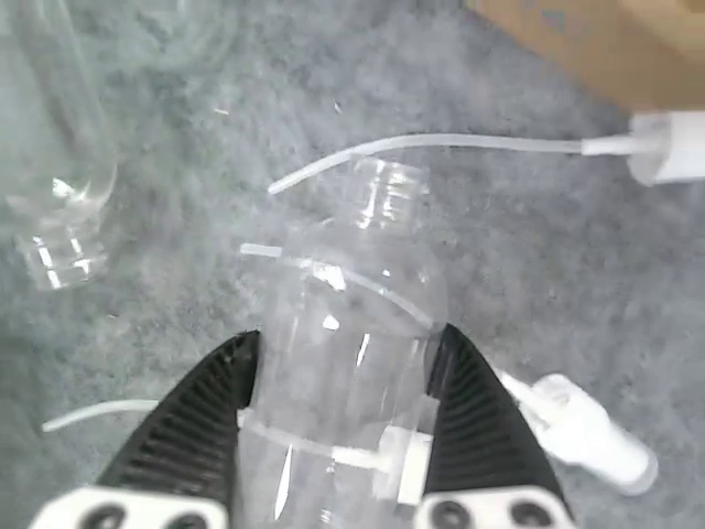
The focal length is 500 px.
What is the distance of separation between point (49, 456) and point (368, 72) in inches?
6.62

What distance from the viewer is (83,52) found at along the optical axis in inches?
5.70

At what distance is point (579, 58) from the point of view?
13.3 centimetres

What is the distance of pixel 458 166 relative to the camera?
6.09 inches

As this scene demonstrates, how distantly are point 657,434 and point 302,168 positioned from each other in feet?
0.505

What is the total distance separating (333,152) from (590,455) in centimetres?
12.8

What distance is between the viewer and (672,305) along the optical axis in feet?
0.550

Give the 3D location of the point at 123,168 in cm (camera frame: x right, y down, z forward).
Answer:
(-7.3, -3.0, 15.2)

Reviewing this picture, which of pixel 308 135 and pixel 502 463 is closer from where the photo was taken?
pixel 502 463

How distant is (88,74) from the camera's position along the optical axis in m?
0.146

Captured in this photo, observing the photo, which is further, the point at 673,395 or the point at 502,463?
the point at 673,395

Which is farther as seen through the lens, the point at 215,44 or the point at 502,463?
the point at 215,44

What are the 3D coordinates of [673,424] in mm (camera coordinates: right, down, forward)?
(109, 56, 176)

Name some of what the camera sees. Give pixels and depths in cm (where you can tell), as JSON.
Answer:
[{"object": "long tube", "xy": [661, 149], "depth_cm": 14.2}, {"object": "clear bottle", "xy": [350, 332]}]

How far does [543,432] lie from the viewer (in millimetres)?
162

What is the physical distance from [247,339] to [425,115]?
8.5 cm

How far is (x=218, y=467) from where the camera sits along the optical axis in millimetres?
88

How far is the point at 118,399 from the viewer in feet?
0.553
